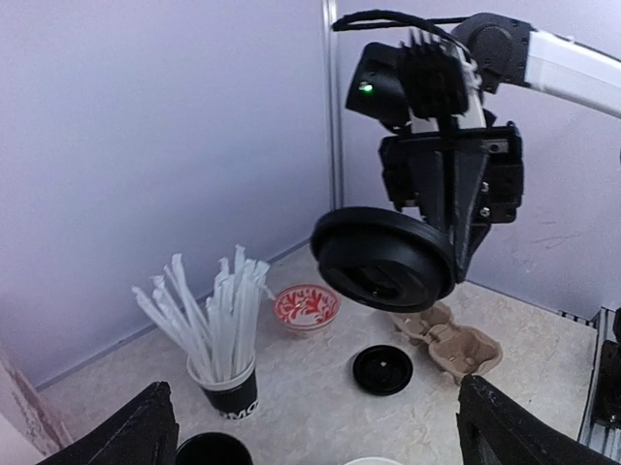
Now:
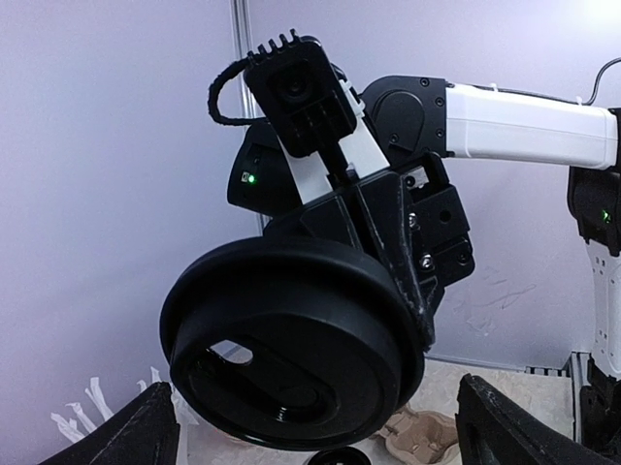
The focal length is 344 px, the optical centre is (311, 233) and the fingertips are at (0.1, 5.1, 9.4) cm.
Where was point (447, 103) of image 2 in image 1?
[530, 43]
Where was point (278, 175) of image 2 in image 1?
[392, 91]
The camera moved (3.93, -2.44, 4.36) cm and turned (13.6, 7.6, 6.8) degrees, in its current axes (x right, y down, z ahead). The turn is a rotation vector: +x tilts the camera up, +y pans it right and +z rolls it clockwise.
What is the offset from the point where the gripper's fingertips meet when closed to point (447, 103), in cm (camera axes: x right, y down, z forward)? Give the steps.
Match in image 1: (530, 43)
Lens distortion: too large to triangulate
Depth ≈ 22.0 cm
Right of the camera ≈ 9.7 cm
Down from the camera ≈ -9.3 cm
Offset = (right, down, depth) - fingertips = (9.7, -9.3, 22.0) - (0.1, 5.1, 9.4) = (9.6, -14.4, 12.6) cm
If I closed now, would that point be between the fingertips? no
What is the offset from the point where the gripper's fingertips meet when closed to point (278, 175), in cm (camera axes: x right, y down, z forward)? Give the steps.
Match in image 1: (392, 91)
Lens distortion: too large to triangulate
Depth ≈ 23.5 cm
Right of the camera = (x - centre x) × depth / focal length = (278 - 311) × 23.5 / 344 = -2.3 cm
Down from the camera = (y - centre y) × depth / focal length = (175 - 233) × 23.5 / 344 = -4.0 cm
Offset = (right, down, depth) - fingertips = (-2.3, -4.0, 23.5) - (0.1, 5.1, 9.4) = (-2.4, -9.1, 14.1) cm
If I closed now, would that point be between the fingertips? no
